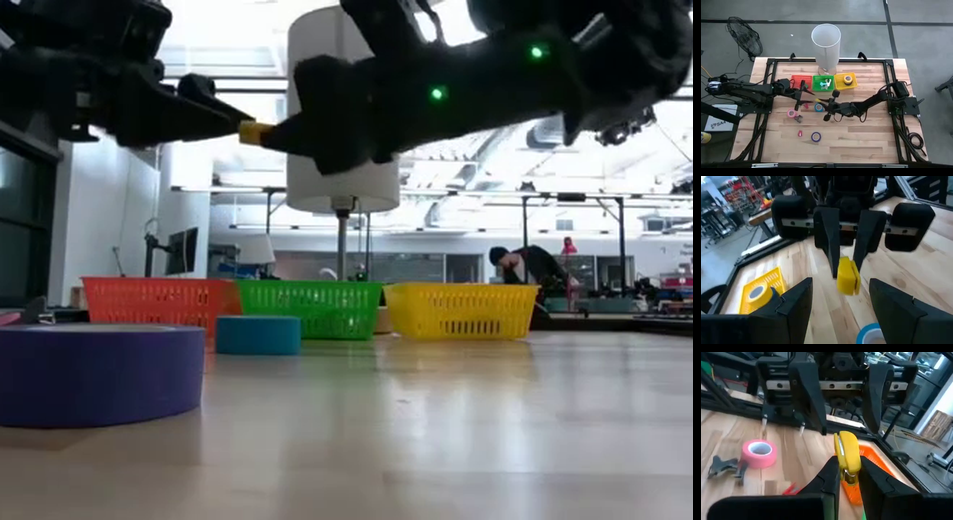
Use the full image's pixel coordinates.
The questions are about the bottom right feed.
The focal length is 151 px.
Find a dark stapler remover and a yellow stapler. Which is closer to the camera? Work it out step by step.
Dark stapler remover: at (728, 466), depth ≈ 23.6 cm
Yellow stapler: at (847, 457), depth ≈ 9.3 cm
Compare the depths: 9.3 < 23.6
Answer: yellow stapler
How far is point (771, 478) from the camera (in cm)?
26.8
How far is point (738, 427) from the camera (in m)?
0.36
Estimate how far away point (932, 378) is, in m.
4.19
